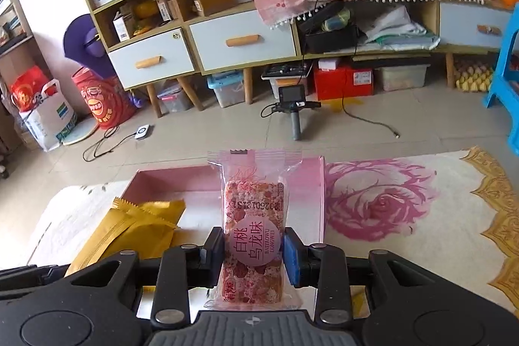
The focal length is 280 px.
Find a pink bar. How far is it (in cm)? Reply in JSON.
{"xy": [253, 229], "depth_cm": 13.3}
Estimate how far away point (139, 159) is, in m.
1.081
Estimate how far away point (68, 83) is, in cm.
146.0
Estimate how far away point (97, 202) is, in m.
0.415
